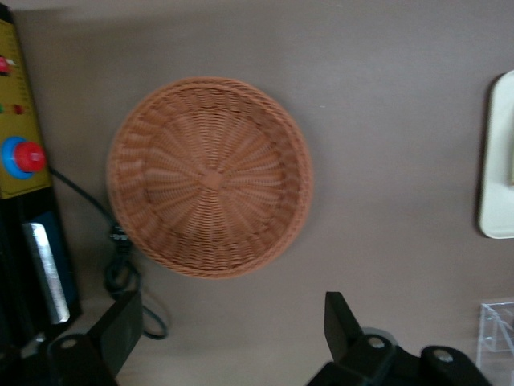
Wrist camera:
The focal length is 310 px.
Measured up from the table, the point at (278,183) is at 16 millimetres.
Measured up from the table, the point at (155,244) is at 42 millimetres.
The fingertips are 347 millimetres off the table.
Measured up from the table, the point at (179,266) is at 54 millimetres.
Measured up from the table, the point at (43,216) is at 47 millimetres.
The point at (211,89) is 49 millimetres above the table.
